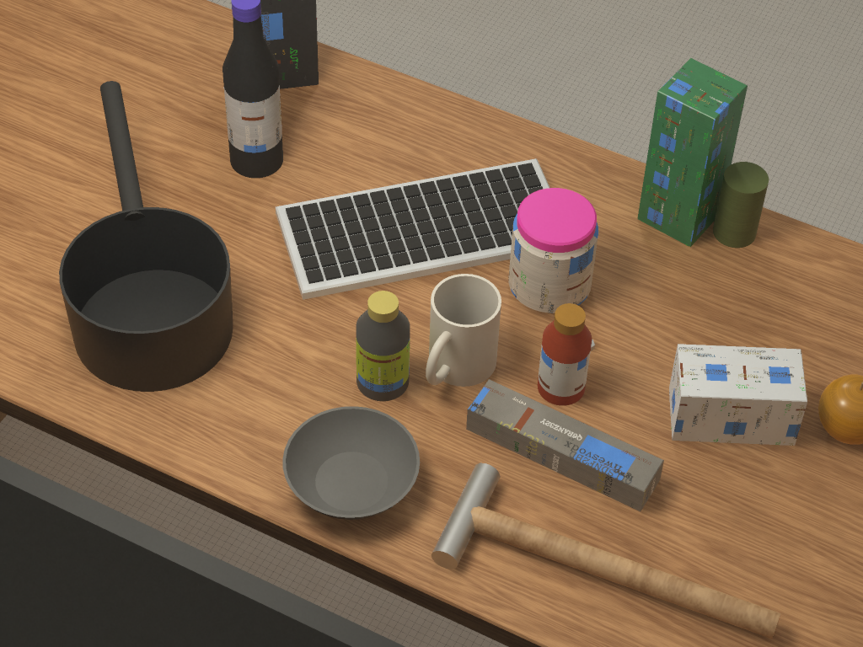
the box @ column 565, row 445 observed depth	1.79 m
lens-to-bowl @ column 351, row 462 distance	1.81 m
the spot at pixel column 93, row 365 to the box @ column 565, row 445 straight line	0.48 m
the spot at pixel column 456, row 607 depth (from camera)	1.72 m
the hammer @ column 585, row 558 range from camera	1.72 m
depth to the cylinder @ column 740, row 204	1.96 m
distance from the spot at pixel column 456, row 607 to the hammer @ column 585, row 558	0.13 m
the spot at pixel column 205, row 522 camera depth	2.67 m
